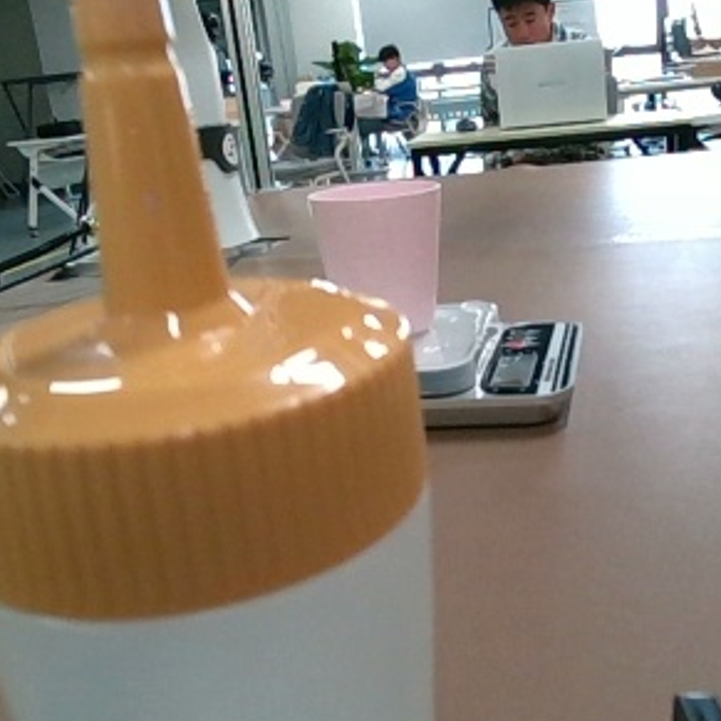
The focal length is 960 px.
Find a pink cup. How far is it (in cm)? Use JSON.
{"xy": [375, 229], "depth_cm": 52.3}
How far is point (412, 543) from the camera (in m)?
0.105
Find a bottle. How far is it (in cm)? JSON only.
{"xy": [184, 457], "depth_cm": 8.4}
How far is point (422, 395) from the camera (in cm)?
50.9
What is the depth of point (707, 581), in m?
0.344
